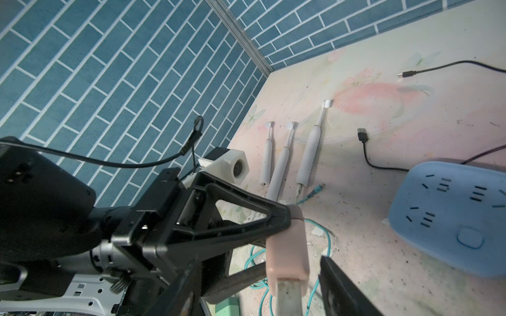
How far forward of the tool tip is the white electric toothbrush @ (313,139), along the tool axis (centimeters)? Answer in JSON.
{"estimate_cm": 30.7}
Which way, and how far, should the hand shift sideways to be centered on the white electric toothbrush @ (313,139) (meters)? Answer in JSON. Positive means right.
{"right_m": 0.124}
